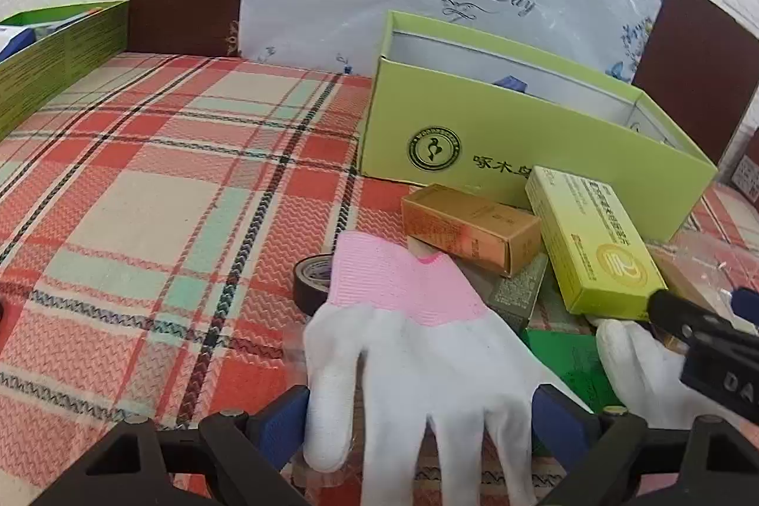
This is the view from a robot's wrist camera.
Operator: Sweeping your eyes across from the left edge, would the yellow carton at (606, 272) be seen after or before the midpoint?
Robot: after
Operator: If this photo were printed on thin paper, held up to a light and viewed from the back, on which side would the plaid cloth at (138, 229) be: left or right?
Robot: right
